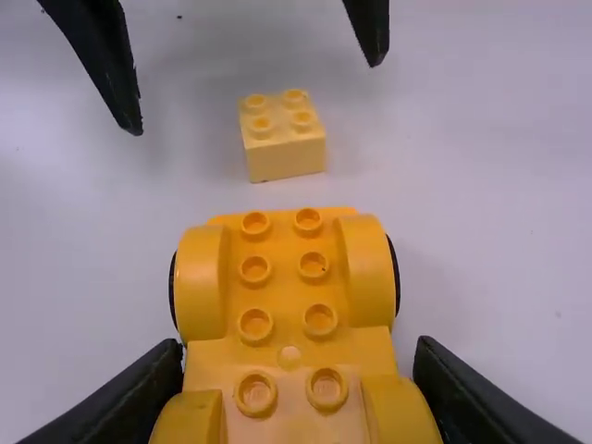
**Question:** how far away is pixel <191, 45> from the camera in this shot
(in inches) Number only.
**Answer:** 9

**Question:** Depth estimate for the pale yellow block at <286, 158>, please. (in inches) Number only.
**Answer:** 6

